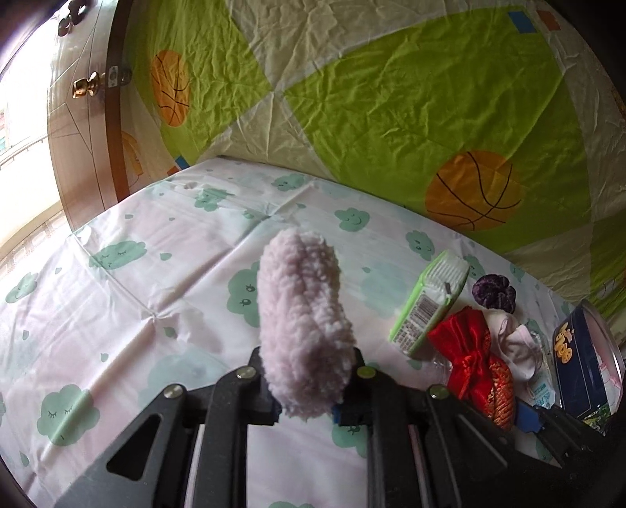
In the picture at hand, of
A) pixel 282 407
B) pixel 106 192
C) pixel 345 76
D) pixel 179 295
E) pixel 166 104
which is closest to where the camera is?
pixel 282 407

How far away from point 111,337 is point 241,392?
5.31 inches

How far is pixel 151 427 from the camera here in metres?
0.049

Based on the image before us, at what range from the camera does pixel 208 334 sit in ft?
0.495

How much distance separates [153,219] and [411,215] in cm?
35.6

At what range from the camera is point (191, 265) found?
0.643ft

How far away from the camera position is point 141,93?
1.151 ft

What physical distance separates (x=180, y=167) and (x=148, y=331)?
47.3 cm

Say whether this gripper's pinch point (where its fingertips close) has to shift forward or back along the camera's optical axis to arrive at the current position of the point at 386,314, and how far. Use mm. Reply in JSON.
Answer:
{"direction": "forward", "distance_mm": 62}

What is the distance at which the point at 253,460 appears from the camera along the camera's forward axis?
0.097m

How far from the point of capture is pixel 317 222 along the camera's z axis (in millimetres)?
283

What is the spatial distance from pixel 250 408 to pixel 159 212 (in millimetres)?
268

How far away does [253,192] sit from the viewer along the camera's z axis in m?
0.315

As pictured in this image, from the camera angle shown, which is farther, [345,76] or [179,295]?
[345,76]

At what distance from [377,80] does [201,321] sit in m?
0.325

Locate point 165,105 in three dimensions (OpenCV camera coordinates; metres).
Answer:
(-0.284, -0.327, 0.338)

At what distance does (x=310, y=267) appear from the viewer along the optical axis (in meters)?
0.084

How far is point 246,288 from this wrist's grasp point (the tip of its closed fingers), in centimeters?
7.7

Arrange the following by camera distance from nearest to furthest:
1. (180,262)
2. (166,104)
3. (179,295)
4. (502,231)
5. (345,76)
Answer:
(179,295), (180,262), (345,76), (502,231), (166,104)

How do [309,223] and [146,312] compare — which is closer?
[146,312]

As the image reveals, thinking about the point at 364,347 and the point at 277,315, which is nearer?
the point at 277,315

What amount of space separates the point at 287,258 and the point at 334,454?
11.5 centimetres

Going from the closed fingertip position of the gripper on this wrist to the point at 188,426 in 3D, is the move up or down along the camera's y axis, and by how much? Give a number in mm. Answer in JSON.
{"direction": "down", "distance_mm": 19}

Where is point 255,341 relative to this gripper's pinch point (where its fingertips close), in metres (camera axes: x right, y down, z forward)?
(-0.034, 0.016, 0.025)

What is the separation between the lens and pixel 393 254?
263 millimetres

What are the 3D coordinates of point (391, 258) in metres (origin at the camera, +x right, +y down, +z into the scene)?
(0.096, -0.010, 0.256)

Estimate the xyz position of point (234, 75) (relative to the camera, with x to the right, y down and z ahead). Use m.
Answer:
(-0.112, -0.299, 0.271)
